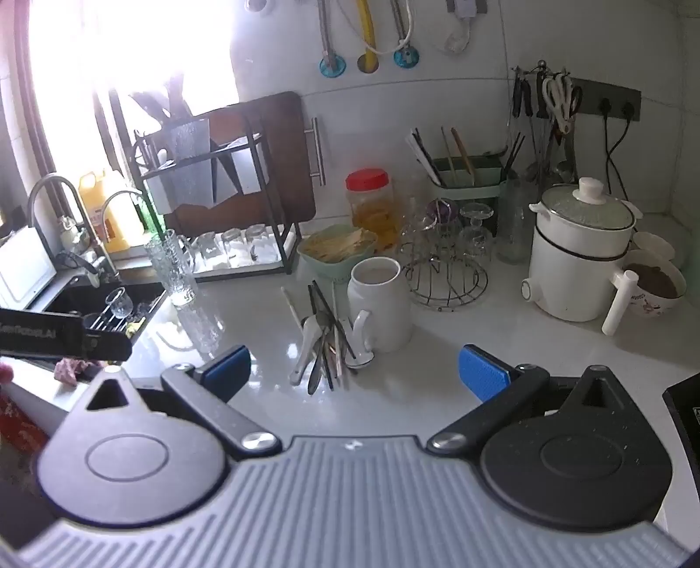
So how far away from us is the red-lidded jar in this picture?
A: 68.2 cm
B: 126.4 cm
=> A: 68.2 cm
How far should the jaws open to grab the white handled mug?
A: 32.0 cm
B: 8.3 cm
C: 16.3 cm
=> B: 8.3 cm
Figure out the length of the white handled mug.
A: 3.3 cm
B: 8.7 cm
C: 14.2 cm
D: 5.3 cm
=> C: 14.2 cm
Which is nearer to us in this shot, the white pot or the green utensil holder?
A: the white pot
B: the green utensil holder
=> A: the white pot
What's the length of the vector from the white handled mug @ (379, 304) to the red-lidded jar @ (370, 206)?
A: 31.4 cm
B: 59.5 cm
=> A: 31.4 cm
